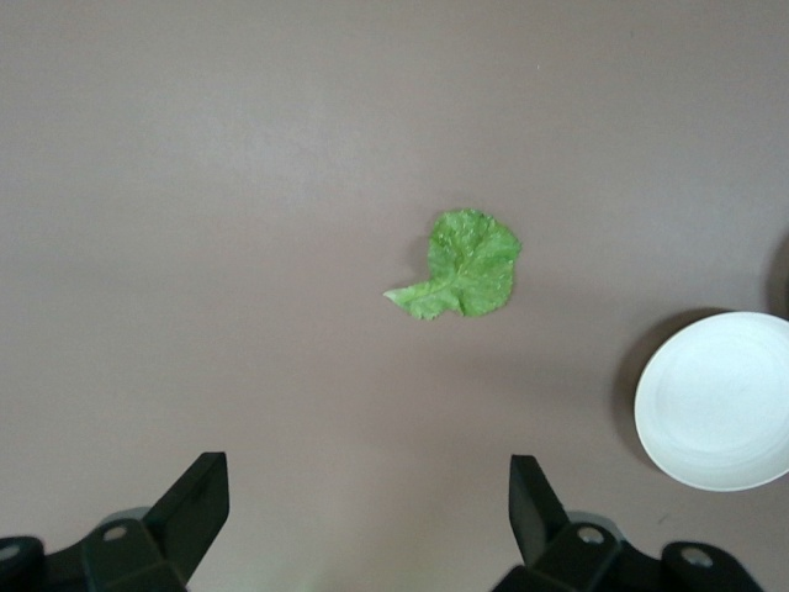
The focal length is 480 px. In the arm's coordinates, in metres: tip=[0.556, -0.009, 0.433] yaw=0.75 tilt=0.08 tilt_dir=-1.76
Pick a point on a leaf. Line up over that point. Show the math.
Leaf: at (472, 253)
Going straight down, the gripper lands at: (413, 303)
Offset right in the picture: about 0.071 m
Offset up in the picture: about 0.061 m
Picture right, in the arm's axes = (cos(yaw), sin(yaw)) = (cos(0.75), sin(0.75)) = (0.732, 0.682)
Picture up, in the arm's axes = (-sin(yaw), cos(yaw)) = (-0.682, 0.732)
Move = offset right * picture right + offset up * picture up = 0.071 * (0.732, 0.682) + 0.061 * (-0.682, 0.732) = (0.010, 0.093) m
Target = tip + move = (0.556, -0.009) + (0.010, 0.093) = (0.566, 0.084) m
Length of the move = sqrt(0.010^2 + 0.093^2) = 0.094 m
Lined up already (within 0.02 m)? 0.094 >= 0.02, so no
